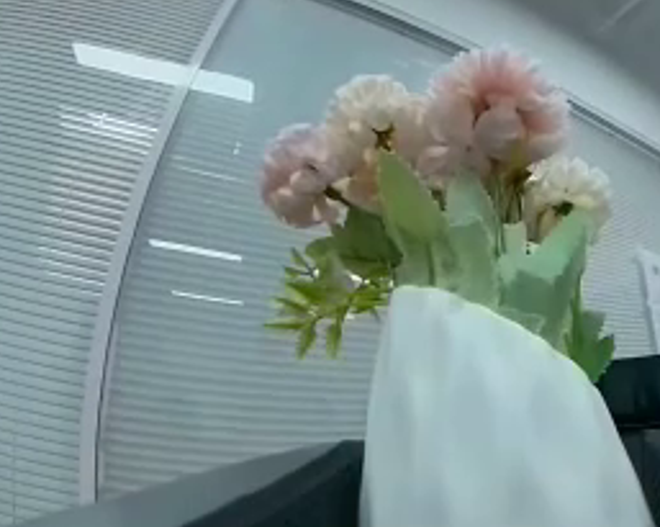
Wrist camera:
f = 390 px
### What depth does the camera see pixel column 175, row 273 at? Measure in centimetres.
82.4 cm

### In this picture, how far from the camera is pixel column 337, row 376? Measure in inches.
32.6 in

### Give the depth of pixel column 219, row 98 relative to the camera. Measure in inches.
37.9 in

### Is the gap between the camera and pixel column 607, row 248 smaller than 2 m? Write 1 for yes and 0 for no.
1

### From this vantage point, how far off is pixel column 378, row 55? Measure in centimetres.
113.8 cm

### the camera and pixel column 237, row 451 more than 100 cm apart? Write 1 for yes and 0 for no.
0

